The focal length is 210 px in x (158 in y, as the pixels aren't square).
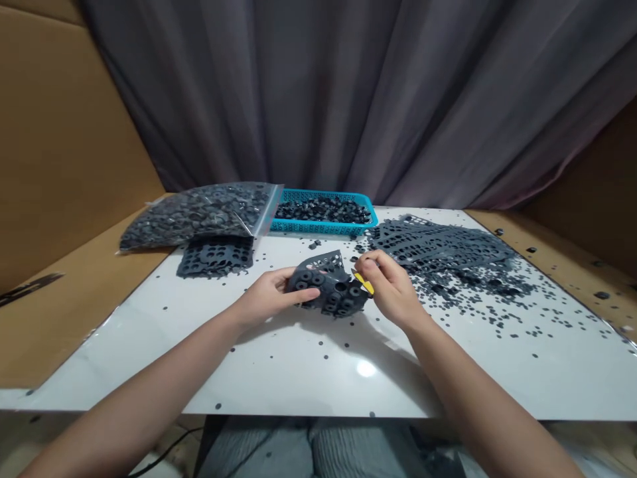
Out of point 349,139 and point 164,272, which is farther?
point 349,139

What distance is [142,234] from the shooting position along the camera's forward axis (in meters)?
0.381

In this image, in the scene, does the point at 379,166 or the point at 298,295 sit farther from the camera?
the point at 379,166

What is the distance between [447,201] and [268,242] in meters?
0.594

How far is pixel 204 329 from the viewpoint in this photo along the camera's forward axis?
231 millimetres

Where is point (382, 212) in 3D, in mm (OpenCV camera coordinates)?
(198, -111, 644)

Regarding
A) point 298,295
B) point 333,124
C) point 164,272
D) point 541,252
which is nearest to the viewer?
point 298,295

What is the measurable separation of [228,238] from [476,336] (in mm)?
485

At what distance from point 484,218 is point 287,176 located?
625mm

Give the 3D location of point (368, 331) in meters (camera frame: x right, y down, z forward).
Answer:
(0.076, 0.187, 0.321)

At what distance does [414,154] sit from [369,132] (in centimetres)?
15.0

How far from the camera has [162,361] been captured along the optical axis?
0.214 m

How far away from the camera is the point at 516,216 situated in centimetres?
67.9

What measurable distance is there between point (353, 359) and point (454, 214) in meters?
0.623

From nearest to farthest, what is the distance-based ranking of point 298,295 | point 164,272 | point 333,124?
point 298,295
point 164,272
point 333,124

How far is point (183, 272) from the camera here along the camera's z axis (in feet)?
1.202

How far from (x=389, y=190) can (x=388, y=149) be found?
0.535ft

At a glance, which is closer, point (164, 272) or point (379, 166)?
point (164, 272)

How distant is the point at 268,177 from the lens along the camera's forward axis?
0.590 meters

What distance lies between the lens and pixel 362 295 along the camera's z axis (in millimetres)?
258

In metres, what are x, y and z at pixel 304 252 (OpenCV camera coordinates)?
(-0.032, 0.039, 0.462)

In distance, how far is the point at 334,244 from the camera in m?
0.489

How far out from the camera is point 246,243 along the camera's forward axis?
43.7 cm
